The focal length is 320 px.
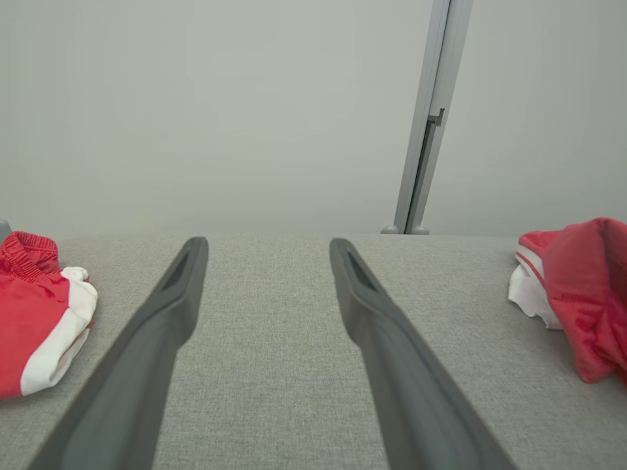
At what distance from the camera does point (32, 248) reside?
12.71 inches

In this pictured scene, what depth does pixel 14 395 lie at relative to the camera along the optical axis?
0.188 metres

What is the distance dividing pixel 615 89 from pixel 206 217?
2.929 feet

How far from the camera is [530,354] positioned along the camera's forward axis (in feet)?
0.892

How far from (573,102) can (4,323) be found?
0.946 m

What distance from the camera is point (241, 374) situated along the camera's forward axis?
0.772 feet

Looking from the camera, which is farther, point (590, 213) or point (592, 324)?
point (590, 213)

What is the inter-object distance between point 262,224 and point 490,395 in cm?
58.8

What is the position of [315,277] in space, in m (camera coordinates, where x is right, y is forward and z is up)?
(0.002, 0.353, -0.047)

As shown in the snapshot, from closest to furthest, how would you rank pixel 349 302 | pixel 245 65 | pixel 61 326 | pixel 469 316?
pixel 349 302, pixel 61 326, pixel 469 316, pixel 245 65

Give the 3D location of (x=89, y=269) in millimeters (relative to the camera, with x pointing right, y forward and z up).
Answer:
(-264, 350, -42)

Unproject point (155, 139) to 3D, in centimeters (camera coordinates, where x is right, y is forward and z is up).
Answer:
(-33.9, 64.8, 20.5)

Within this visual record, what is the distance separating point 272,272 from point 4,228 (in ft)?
2.739

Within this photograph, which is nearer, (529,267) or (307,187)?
(529,267)

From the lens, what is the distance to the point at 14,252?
0.293 metres

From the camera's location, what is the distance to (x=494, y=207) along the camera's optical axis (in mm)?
773

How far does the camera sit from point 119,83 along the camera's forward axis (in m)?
0.592

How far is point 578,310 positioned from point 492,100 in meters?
0.549

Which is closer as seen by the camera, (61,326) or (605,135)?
(61,326)

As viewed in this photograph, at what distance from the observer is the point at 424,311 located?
0.311m

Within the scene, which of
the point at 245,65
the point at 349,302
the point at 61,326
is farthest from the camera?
the point at 245,65

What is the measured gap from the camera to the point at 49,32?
53.8cm

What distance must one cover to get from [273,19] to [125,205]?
51.8 centimetres
